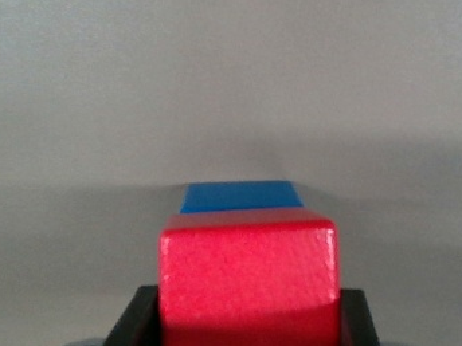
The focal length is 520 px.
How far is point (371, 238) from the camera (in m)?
0.261
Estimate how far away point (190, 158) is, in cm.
24.6
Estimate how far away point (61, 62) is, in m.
0.235
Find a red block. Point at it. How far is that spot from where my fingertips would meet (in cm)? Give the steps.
Where the fingertips would meet: pixel (255, 317), depth ≈ 16.4 cm
Red block: pixel (249, 286), depth ≈ 14.3 cm
Forward = object depth - fingertip depth = 14.3 - 16.4 = -2.1 cm
Right of the fingertips ≈ 0.0 cm
Down from the fingertips ≈ -1.6 cm
Total distance = √(forward² + right² + down²) = √((-2.1)² + 0.0² + (-1.6)²) = 2.6 cm
